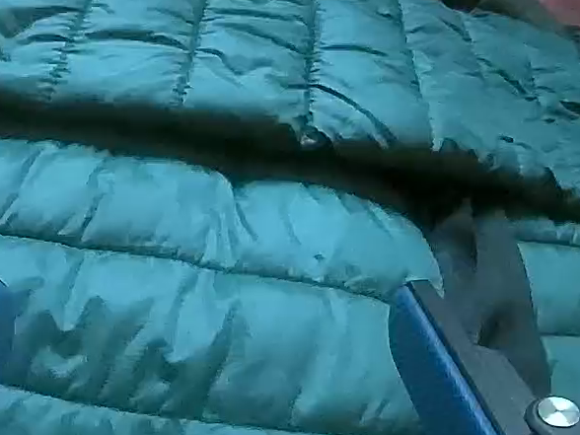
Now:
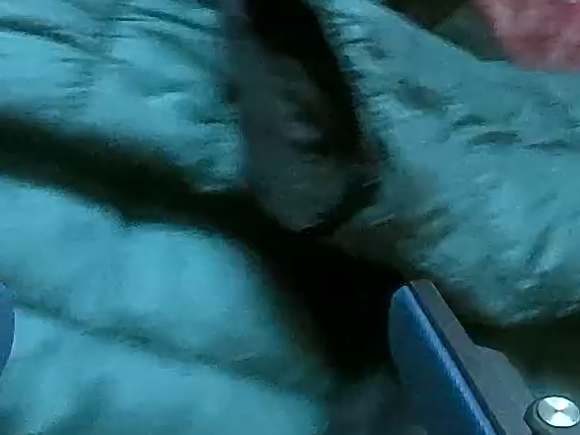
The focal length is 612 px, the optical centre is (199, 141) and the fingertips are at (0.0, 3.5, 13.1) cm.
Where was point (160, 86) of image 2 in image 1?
[249, 65]
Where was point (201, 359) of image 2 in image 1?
[323, 284]
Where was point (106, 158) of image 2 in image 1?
[214, 127]
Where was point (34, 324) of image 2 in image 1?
[168, 271]
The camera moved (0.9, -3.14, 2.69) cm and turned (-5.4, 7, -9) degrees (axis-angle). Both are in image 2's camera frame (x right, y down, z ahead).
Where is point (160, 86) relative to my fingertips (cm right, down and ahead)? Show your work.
In image 1: (249, 65)
Lens distortion: small
Corrected for the turn = (249, 65) rotated by (5.4, -7, 9) degrees = (191, 9)
Shift in y = 9 − 86 = -77 px
Pixels from centre = 9 − 141 = -132 px
Depth = (focal length × move down − pixels from centre × move ahead) ÷ shift = (612 × (-3.14) − (-132) × 2.69) ÷ (-77) = (-1921.68 − (-355.08)) ÷ (-77) = -1566.6 ÷ (-77) = 20.3 cm
Right of the camera = (x − centre x) × depth ÷ focal length = (160 − 199) × 20.3 ÷ 612 = -1.3 cm
Down from the camera = (y − centre y) × depth ÷ focal length = (86 − 141) × 20.3 ÷ 612 = -1.8 cm
Offset = (right, down, depth) − fingertips = (-1.3, -1.8, 20.3) − (0.0, 3.5, 13.1) = (-1.3, -5.3, 7.2) cm
Would the fingertips close on that exact spot? no
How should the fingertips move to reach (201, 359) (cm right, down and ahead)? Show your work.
In image 1: (323, 284)
Lens distortion: small
Corrected for the turn = (323, 284) rotated by (5.4, -7, 9) degrees = (227, 234)
Shift in y = 234 − 359 = -125 px
Pixels from centre = 234 − 141 = 93 px
Depth = (focal length × move down − pixels from centre × move ahead) ÷ shift = (612 × (-3.14) − 93 × 2.69) ÷ (-125) = (-1921.68 − 250.17) ÷ (-125) = -2171.85 ÷ (-125) = 17.4 cm
Right of the camera ≈ 0.1 cm
Down from the camera ≈ 6.5 cm
Offset = (right, down, depth) − fingertips = (0.1, 6.5, 17.4) − (0.0, 3.5, 13.1) = (0.1, 3.0, 4.3) cm
Would the fingertips close on that exact spot? no
